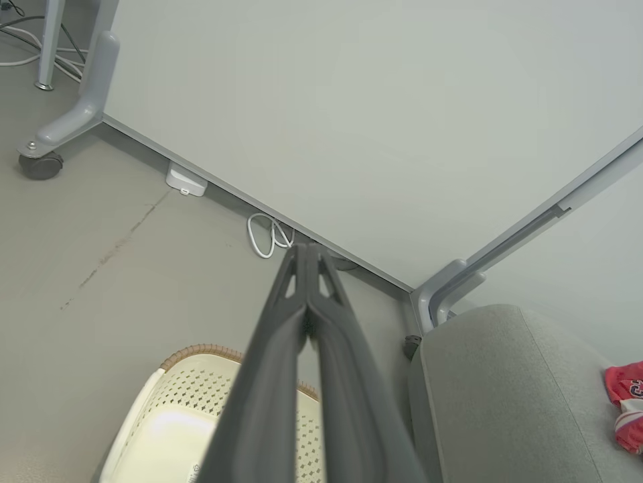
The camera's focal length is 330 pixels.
Seen from the camera, the seat at pixel (504,396) lies at a depth of 52.3 cm.
Relative to the camera, the basket at pixel (181,416) sits at a depth of 46.5 cm.
Between the spot at pixel (207,225) and the spot at pixel (57,235), the one lying at greater depth is the spot at pixel (207,225).
As far as I can tell, the spot at pixel (110,384) is 45.1 cm from the camera.
